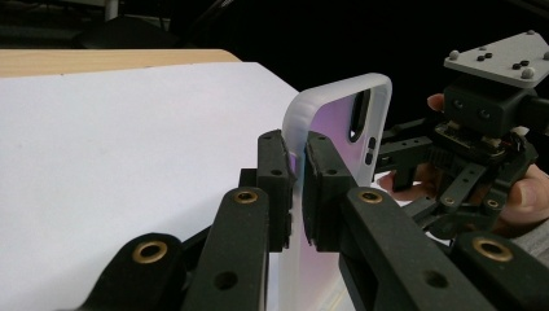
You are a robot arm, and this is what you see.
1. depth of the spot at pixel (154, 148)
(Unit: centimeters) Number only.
31.4
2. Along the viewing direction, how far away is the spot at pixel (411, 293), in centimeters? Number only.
4.5
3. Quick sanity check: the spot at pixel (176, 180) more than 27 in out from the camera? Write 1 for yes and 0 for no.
0
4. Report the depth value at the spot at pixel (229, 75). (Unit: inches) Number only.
20.7
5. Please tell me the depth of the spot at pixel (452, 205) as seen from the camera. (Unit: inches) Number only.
6.5
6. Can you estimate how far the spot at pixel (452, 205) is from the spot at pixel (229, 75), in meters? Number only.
0.444
